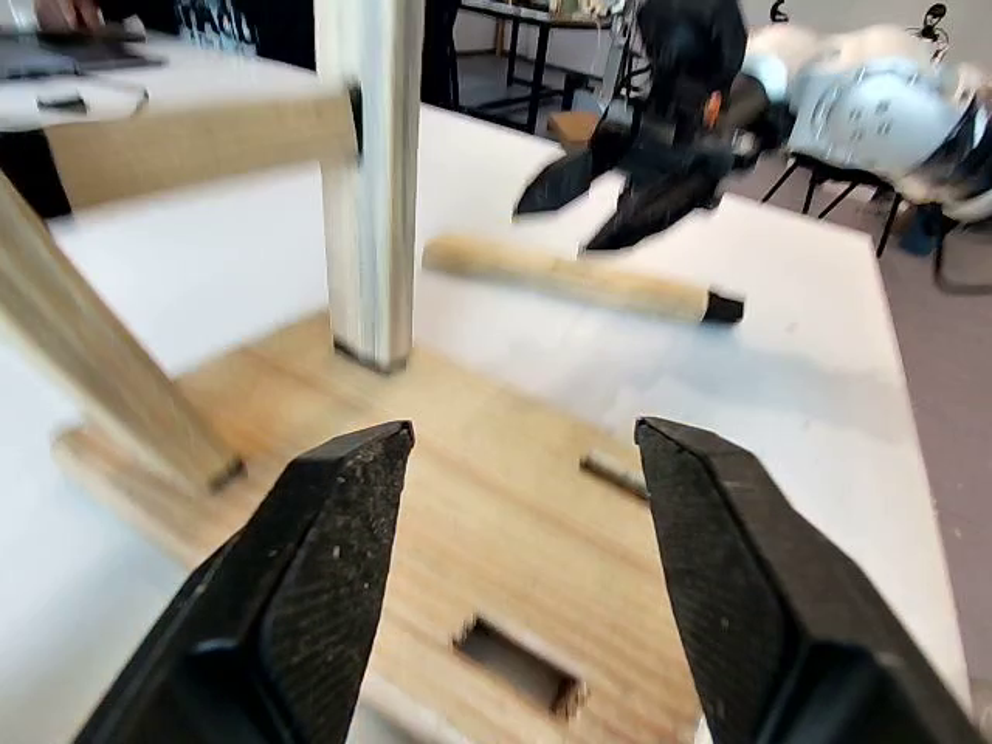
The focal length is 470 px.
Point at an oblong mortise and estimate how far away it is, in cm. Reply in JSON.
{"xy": [490, 647], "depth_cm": 14.7}
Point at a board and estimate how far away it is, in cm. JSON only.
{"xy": [518, 543], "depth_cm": 17.1}
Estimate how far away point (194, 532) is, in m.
0.158
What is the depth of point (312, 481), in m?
0.068
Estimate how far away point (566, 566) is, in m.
0.168
